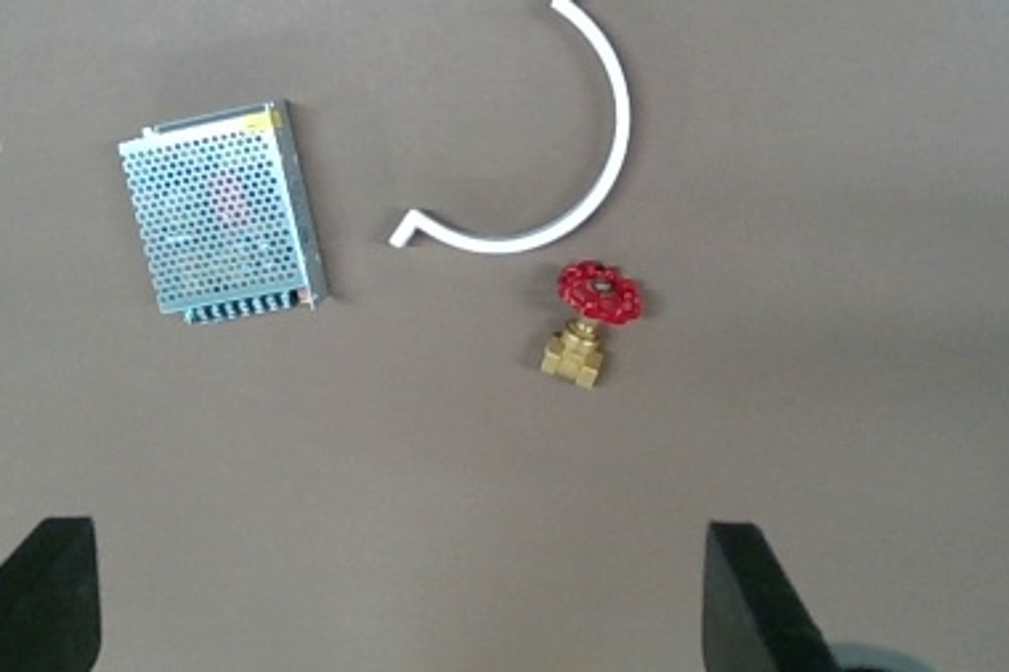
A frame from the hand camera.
Operator: Planning a pinch grasp: is the perforated metal box narrower than the 0.21m finger gap?
A) Yes
B) No
Robot: A
Operator: The white curved strip near (566, 6) is how far from the perforated metal box near (211, 179)?
A) 0.06m
B) 0.12m
C) 0.24m
Robot: C
Operator: From the camera, how far is the white curved strip?
A) 0.30m
B) 0.15m
C) 0.60m
Robot: C
